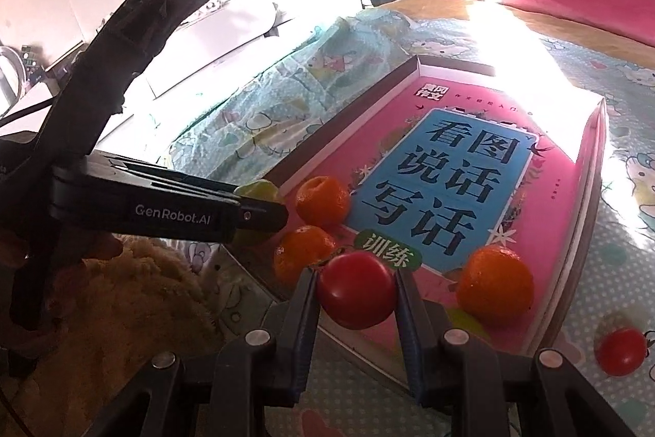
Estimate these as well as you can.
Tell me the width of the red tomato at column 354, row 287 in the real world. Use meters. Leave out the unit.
0.028
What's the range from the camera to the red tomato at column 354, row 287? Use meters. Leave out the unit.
0.102
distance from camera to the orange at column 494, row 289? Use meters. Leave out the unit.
0.136
